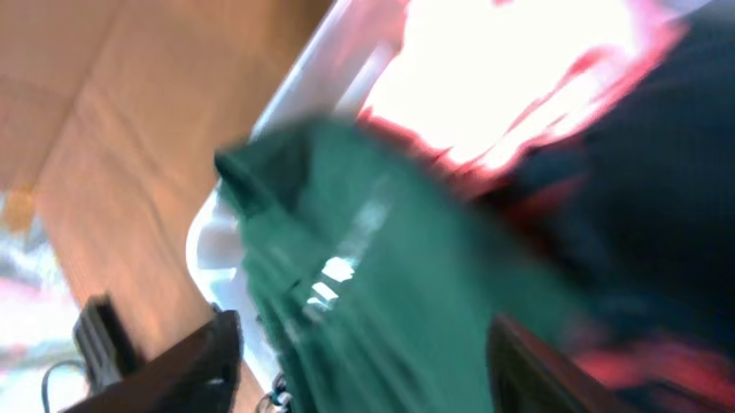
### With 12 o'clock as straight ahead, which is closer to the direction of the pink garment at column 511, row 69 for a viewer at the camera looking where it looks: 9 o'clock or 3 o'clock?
3 o'clock

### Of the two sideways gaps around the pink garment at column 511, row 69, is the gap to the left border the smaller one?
no

